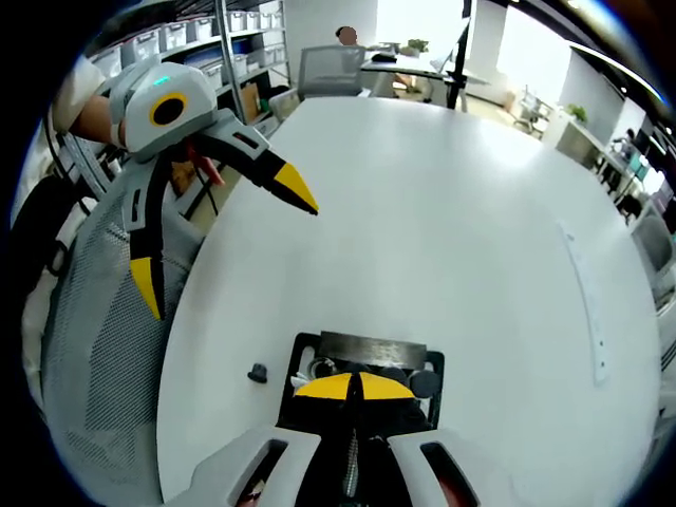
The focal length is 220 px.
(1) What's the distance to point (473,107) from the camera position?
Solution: about 98.7 in
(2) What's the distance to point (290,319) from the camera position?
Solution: about 8.4 in
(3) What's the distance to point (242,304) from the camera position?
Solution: about 8.7 in
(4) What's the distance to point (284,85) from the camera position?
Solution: about 87.7 in
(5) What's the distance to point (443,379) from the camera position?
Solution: about 7.0 in
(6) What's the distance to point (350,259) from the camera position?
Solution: about 9.7 in
